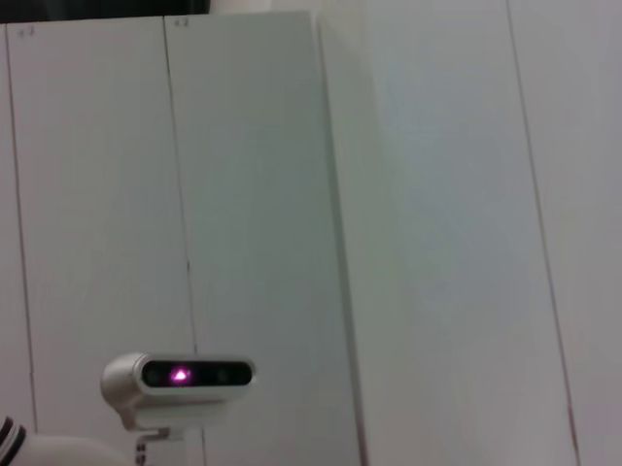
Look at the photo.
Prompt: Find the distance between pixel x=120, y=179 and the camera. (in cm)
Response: about 122 centimeters

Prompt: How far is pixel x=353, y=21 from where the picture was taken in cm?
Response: about 103 centimeters

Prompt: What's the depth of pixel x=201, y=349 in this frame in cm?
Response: about 121 centimeters

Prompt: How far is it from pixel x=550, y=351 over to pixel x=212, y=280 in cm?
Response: about 78 centimeters

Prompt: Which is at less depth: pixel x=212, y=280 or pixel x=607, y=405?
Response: pixel x=607, y=405

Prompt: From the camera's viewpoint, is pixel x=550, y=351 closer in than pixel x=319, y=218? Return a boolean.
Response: true

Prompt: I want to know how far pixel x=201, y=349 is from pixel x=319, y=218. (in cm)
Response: about 37 centimeters

